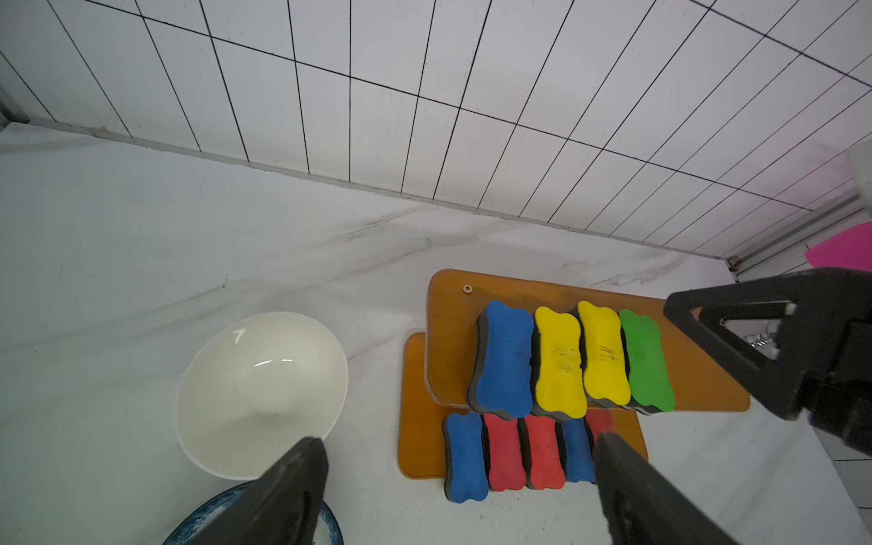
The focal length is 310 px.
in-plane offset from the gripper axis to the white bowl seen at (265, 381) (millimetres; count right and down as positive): -173, 123
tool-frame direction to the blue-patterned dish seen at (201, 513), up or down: down
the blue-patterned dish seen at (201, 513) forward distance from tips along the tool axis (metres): 0.051
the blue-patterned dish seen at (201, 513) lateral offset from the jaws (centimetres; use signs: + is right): -16.5
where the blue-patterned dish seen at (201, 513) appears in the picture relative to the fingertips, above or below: below
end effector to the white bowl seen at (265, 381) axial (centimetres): 14.8
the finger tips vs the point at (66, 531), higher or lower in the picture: higher
